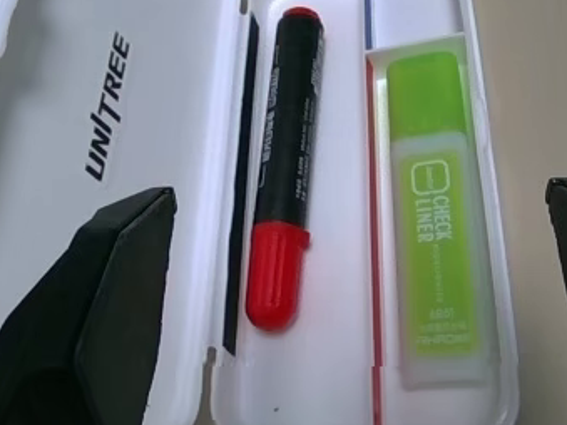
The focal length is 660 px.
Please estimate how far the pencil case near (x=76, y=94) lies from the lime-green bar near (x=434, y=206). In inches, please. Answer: about 4 in
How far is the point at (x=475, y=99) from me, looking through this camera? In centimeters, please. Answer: about 21 cm
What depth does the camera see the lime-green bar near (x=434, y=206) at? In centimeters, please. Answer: about 19 cm
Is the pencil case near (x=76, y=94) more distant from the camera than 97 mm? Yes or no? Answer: yes
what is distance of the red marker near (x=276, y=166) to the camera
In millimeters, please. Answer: about 217 mm
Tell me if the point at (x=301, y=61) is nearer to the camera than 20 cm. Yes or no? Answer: no
